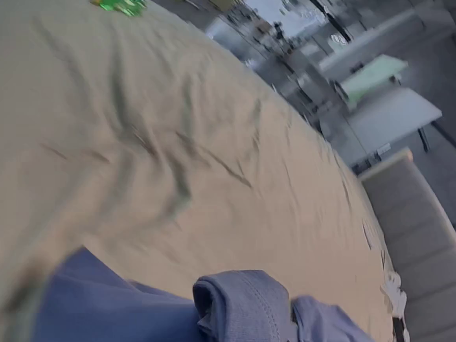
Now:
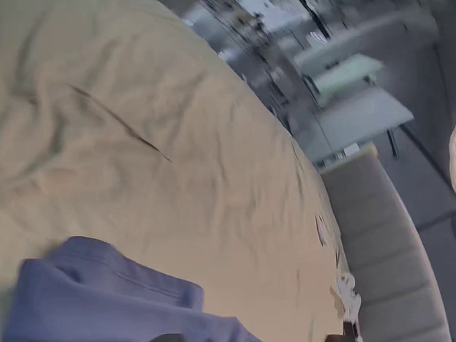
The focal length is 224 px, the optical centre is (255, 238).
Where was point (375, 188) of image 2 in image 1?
[414, 193]
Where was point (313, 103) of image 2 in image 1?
[343, 108]
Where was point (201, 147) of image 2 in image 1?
[276, 176]
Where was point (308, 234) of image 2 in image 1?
[359, 242]
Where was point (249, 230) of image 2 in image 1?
[319, 244]
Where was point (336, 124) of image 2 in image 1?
[367, 126]
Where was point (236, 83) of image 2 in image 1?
[282, 106]
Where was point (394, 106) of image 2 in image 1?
[422, 105]
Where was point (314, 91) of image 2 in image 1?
[343, 95]
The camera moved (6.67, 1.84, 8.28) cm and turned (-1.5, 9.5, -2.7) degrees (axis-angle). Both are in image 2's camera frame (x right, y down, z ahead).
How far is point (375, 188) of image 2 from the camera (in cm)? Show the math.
Same point in image 1: (414, 193)
Lens distortion: too large to triangulate
Estimated depth ≈ 100.3 cm
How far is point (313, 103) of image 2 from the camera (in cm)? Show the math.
Same point in image 1: (343, 108)
Lens distortion: too large to triangulate
Estimated depth ≈ 304.2 cm
